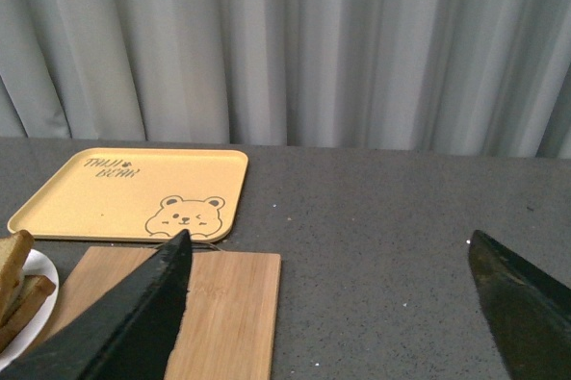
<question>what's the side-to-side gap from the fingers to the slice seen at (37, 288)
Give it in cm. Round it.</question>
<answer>I'd say 27 centimeters to the left.</answer>
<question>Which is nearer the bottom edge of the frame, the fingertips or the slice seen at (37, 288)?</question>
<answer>The slice seen at (37, 288) is closer to the bottom edge than the fingertips.</answer>
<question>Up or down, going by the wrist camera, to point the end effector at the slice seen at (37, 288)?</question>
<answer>Direction: down.</answer>
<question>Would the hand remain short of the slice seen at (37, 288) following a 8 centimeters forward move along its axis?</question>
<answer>Yep.</answer>
